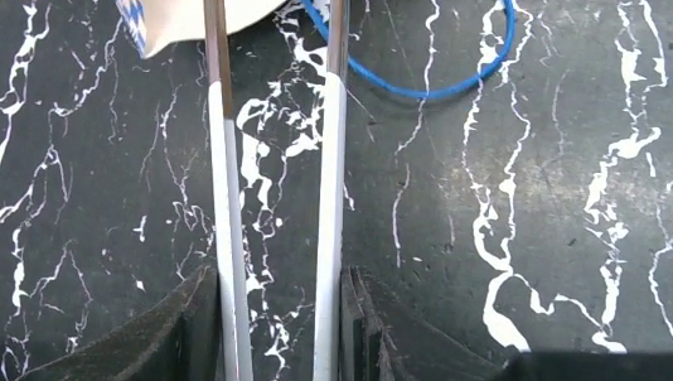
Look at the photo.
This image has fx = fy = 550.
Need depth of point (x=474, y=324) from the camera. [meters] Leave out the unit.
0.270
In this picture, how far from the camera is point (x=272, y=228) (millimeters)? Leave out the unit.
307
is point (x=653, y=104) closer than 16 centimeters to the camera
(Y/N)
N
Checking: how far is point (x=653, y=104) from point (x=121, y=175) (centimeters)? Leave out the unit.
29.7
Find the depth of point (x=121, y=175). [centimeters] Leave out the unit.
34.1
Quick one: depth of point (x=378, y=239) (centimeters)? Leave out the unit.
29.0
